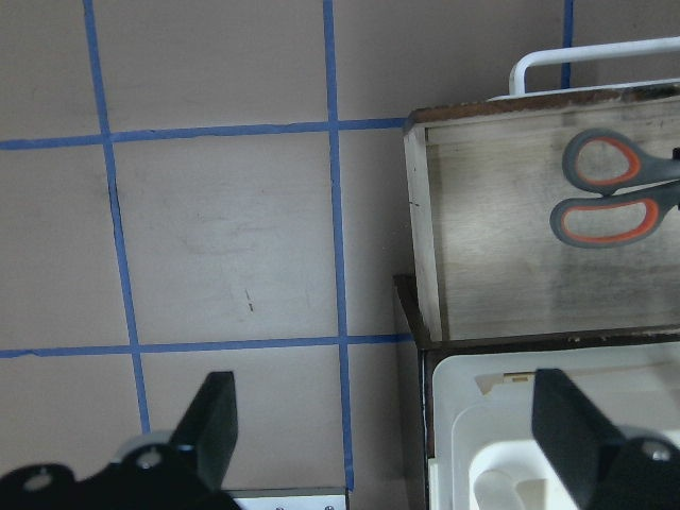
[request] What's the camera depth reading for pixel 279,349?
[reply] Approximately 56.7 centimetres
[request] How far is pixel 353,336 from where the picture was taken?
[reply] Approximately 56.3 centimetres
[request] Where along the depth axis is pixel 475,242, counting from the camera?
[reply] Approximately 41.3 centimetres
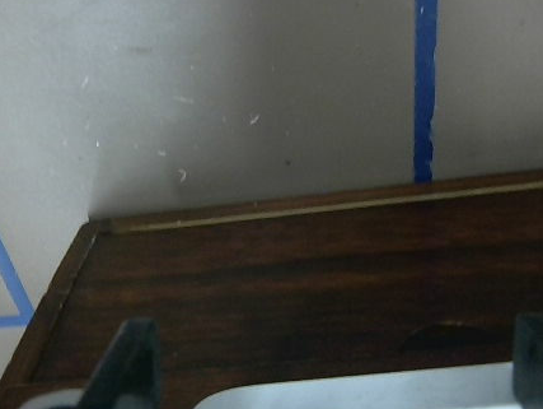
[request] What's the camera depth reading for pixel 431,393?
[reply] Approximately 18.3 centimetres
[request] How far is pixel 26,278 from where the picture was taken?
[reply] Approximately 35.7 centimetres
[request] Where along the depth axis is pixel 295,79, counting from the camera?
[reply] Approximately 27.5 centimetres
